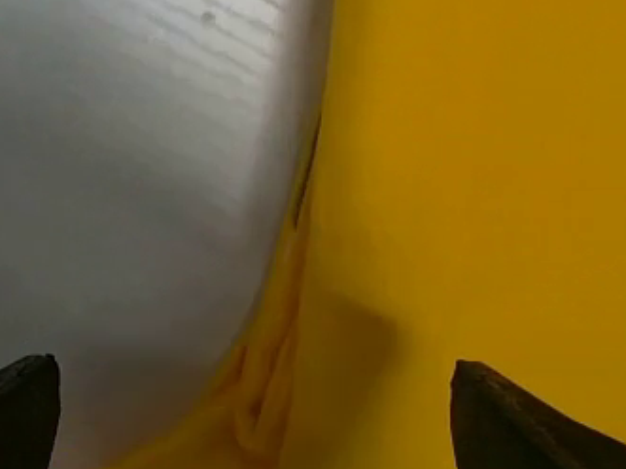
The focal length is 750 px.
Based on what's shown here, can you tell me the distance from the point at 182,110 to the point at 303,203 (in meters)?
0.037

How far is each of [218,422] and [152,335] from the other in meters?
0.031

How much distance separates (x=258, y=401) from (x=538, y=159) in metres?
0.093

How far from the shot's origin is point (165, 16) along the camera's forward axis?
0.549 feet

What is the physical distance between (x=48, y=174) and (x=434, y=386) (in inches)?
4.25

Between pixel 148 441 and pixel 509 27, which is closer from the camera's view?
pixel 509 27

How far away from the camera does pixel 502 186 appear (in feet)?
0.598

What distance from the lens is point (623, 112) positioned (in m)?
0.187

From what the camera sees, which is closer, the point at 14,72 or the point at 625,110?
the point at 14,72

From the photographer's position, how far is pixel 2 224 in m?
0.169

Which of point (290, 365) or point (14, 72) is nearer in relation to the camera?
point (14, 72)

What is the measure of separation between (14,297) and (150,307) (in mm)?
33

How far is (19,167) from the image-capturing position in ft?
0.546

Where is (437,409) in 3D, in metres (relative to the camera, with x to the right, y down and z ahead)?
(0.032, 0.046, 0.192)

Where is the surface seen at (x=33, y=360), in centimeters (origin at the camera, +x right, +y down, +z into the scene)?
(-5.3, 2.4, 13.7)

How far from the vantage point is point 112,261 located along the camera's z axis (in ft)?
0.589

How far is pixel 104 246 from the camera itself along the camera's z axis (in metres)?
0.178

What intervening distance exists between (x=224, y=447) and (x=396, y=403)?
4.8cm

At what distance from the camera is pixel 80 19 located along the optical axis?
0.532 feet

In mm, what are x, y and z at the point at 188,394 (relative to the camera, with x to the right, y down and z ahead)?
(-34, 43, 196)

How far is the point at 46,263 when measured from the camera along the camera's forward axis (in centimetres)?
17.5
